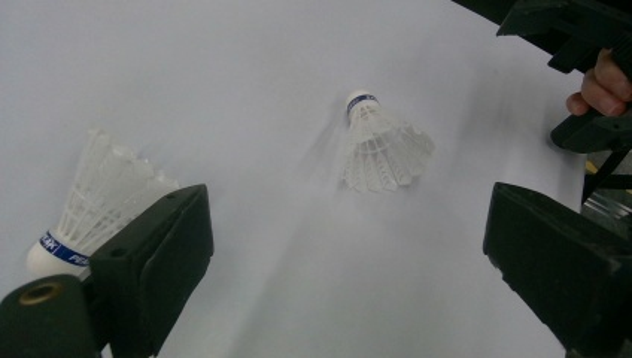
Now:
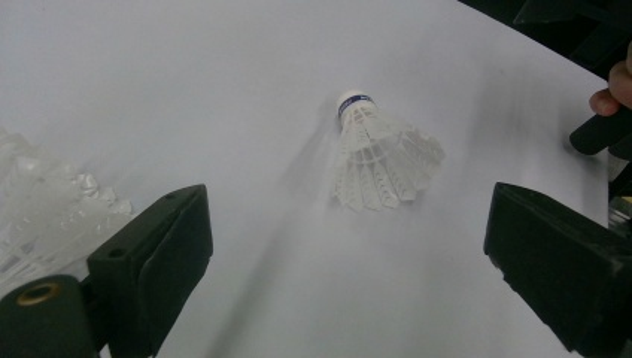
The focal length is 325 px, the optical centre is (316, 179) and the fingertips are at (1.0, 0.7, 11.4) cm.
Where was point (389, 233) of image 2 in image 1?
[388, 212]
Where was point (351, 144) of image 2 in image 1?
[358, 136]
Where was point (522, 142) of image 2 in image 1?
[508, 136]
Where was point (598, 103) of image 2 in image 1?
[572, 104]
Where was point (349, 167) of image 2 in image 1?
[355, 156]
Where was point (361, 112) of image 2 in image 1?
[366, 110]
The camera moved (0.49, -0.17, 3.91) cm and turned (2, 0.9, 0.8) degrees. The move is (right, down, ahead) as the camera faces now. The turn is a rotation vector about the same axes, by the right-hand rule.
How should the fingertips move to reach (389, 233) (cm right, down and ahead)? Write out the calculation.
Match in image 1: (388, 212)
Lens distortion: small
With the camera's turn undone = (388, 212) rotated by (-2, -0.9, -0.8) degrees = (383, 222)
Disparity in y = 222 − 233 = -11 px
Pixels from centre = 222 − 179 = 43 px
Depth = (focal length × move down − pixels from centre × move ahead) ÷ disparity = (325 × (-0.17) − 43 × 3.91) ÷ (-11) = (-55.25 − 168.13) ÷ (-11) = -223.38 ÷ (-11) = 20.3 cm
Right of the camera = (x − centre x) × depth ÷ focal length = (389 − 316) × 20.3 ÷ 325 = 4.6 cm
Down from the camera = (y − centre y) × depth ÷ focal length = (233 − 179) × 20.3 ÷ 325 = 3.4 cm
From the fingertips = (right, down, depth) − fingertips = (4.6, 3.4, 20.3) − (1.0, 0.7, 11.4) = (3.6, 2.7, 8.9) cm
Would the fingertips close on that exact spot? no
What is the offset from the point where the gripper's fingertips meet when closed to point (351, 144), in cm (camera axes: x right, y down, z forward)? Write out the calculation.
Match in image 1: (358, 136)
Lens distortion: small
With the camera's turn undone = (358, 136) rotated by (-2, -0.9, -0.8) degrees = (352, 147)
Disparity in y = 147 − 144 = 3 px, too small to triangulate
Depth by eye ≈ 20.2 cm
Right of the camera = (x − centre x) × depth ÷ focal length = (351 − 316) × 20.2 ÷ 325 = 2.2 cm
Down from the camera = (y − centre y) × depth ÷ focal length = (144 − 179) × 20.2 ÷ 325 = -2.2 cm
From the fingertips = (right, down, depth) − fingertips = (2.2, -2.2, 20.2) − (1.0, 0.7, 11.4) = (1.2, -2.9, 8.8) cm
Would the fingertips close on that exact spot? no
